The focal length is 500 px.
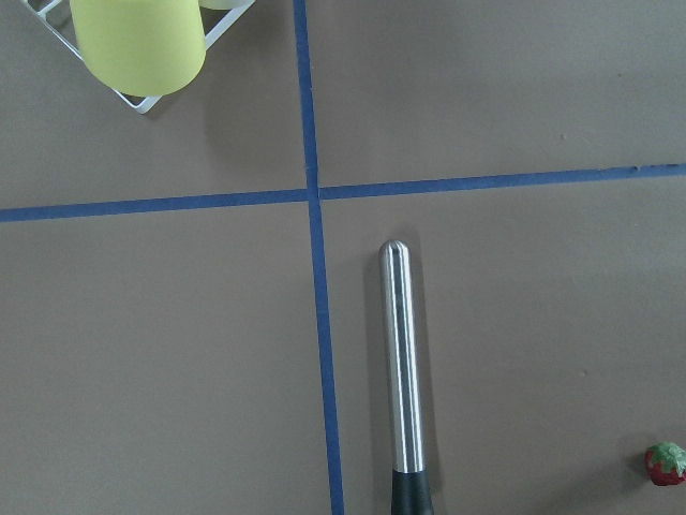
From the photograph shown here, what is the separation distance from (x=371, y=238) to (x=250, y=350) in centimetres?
12.8

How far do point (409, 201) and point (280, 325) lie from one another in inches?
5.57

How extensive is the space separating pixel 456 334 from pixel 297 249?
0.466ft

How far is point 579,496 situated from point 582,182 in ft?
0.823

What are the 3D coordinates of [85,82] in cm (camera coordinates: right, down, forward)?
(-20.1, -13.8, 38.6)

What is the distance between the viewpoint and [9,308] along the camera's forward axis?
37.8 cm

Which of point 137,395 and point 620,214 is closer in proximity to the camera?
point 137,395

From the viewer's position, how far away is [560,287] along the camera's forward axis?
0.400m

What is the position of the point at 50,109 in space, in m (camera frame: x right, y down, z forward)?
(-0.226, -0.116, 0.384)

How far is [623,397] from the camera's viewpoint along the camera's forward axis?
0.400m

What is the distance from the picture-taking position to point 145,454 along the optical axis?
0.379 meters

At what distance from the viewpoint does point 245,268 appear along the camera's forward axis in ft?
1.273

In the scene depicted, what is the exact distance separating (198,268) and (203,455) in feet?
0.469

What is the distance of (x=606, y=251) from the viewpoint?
40.3cm

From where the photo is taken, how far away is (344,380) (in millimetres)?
389

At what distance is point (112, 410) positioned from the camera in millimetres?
379

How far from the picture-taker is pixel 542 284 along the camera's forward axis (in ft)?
1.311

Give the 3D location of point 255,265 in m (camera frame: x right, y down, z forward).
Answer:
(-0.069, 0.004, 0.388)

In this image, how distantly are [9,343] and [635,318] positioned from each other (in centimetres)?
49.1
